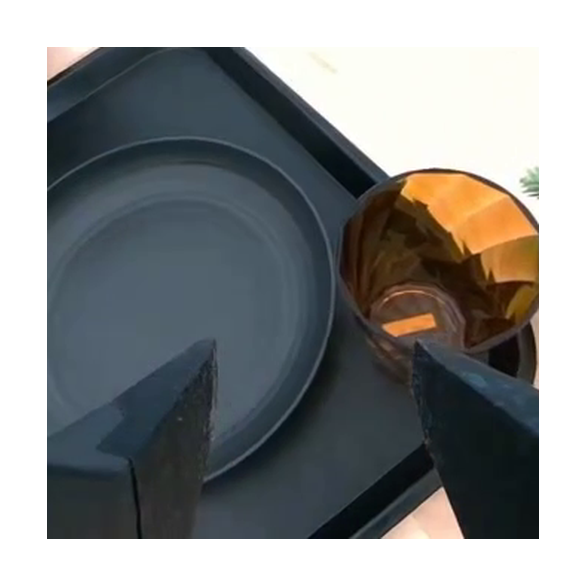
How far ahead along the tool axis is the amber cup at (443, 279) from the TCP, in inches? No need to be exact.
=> Roughly 7 inches.
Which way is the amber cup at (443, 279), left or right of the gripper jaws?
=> Right.
